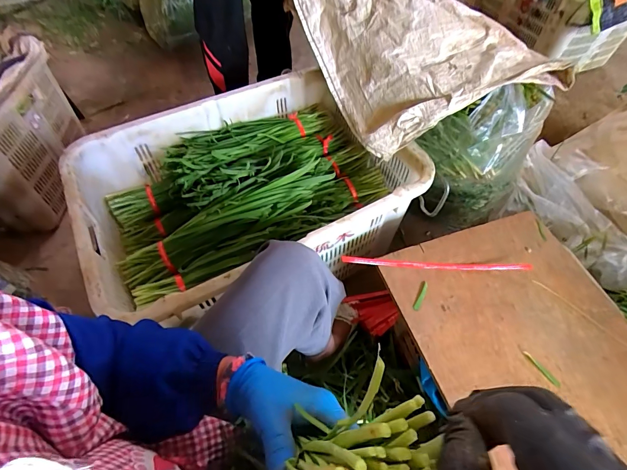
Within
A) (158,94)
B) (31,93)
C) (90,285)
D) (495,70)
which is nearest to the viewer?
(90,285)

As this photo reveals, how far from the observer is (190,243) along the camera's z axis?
705 mm

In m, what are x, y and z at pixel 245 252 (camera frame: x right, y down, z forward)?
(-0.132, 0.033, 0.671)

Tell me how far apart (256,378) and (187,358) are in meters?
0.071

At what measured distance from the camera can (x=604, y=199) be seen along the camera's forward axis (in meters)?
0.907

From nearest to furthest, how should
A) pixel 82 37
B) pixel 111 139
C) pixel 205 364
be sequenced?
pixel 205 364
pixel 111 139
pixel 82 37

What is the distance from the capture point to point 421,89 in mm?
682

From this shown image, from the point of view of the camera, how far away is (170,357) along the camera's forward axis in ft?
1.076

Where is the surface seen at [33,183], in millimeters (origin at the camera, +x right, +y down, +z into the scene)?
(-743, -136, 919)

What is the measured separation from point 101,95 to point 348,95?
1.167 metres

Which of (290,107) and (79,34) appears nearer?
(290,107)

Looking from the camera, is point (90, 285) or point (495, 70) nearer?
point (90, 285)

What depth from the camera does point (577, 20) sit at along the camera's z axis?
3.926ft

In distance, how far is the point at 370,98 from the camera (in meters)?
0.753

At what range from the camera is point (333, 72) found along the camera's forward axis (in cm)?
79.5

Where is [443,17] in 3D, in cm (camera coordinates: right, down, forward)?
(26.5, -44.4, 70.7)

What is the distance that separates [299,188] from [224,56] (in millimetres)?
673

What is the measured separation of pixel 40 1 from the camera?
1720 mm

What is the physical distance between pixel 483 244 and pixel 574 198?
0.404 metres

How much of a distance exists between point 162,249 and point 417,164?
1.826 ft

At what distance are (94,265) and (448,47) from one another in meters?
0.772

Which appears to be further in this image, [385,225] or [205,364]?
[385,225]

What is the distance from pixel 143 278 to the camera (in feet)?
2.256
